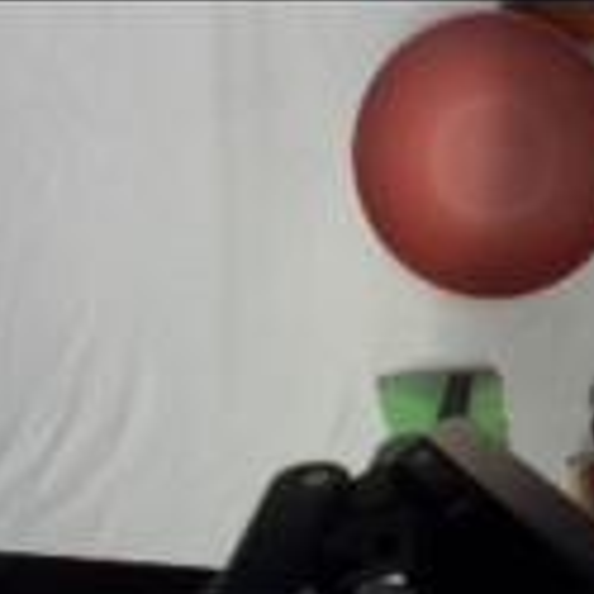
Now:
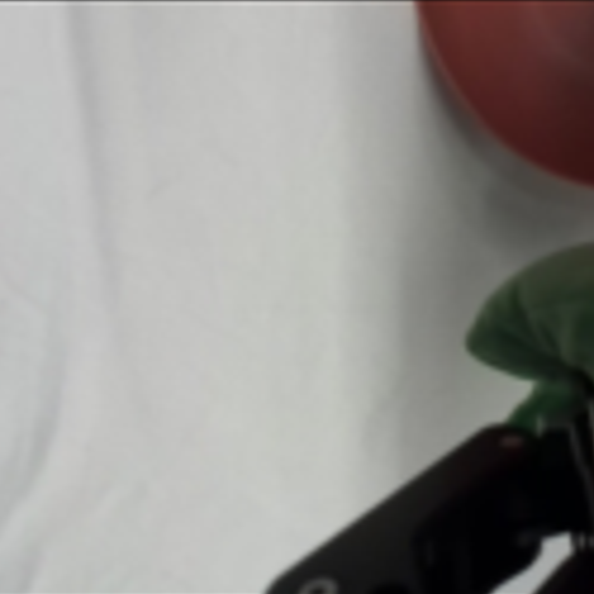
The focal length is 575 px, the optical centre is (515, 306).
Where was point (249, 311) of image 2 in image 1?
[255, 353]
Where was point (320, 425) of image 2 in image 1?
[299, 431]
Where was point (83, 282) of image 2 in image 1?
[150, 331]
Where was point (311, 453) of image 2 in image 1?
[292, 450]
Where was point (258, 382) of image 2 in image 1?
[259, 400]
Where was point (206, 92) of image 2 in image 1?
[235, 218]
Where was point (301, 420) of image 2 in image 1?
[286, 427]
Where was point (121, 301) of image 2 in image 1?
[173, 344]
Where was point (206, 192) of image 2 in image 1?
[232, 278]
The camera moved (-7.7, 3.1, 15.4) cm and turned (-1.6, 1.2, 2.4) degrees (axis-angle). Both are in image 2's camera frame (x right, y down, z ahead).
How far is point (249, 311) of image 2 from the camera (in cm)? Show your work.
In image 1: (255, 353)
Lens distortion: small
Without the rotation = (255, 353) rotated by (1.6, -1.2, -2.4) degrees = (243, 348)
Disparity in y = 348 - 311 = 37 px
Pixels from centre = 348 - 306 = 42 px
Depth = (focal length × move down - pixels from centre × move ahead) / disparity = (575 × 3.1 - 42 × 15.4) / 37 = (1782.5 - 646.8) / 37 = 1135.7 / 37 = 30.7 cm
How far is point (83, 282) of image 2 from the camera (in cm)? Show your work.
In image 1: (150, 331)
Lens distortion: small
Without the rotation = (150, 331) rotated by (1.6, -1.2, -2.4) degrees = (134, 331)
Disparity in x = 134 - 83 = 51 px
Pixels from centre = 134 - 515 = -381 px
Depth = (focal length × move right - pixels from centre × move ahead) / disparity = (575 × (-7.7) - (-381) × 15.4) / 51 = (-4427.5 - (-5867.4)) / 51 = 1439.9 / 51 = 28.2 cm
